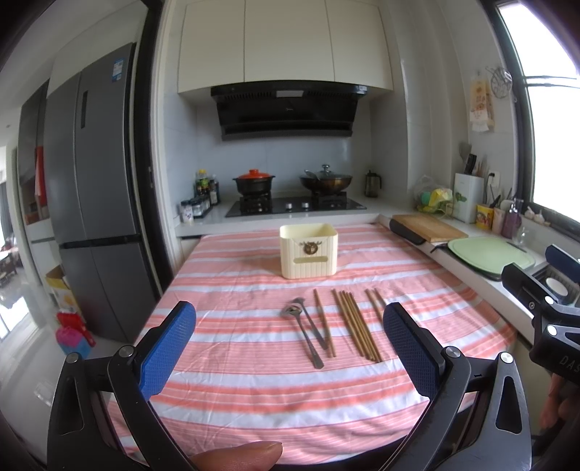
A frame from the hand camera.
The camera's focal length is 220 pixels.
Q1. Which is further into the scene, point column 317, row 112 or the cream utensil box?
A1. point column 317, row 112

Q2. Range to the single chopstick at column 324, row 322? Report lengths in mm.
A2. 456

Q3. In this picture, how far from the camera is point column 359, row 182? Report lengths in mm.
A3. 1591

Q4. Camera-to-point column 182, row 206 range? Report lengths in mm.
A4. 1028

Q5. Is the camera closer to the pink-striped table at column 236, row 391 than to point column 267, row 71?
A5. yep

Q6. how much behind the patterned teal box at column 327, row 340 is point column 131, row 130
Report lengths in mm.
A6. no patterned teal box visible

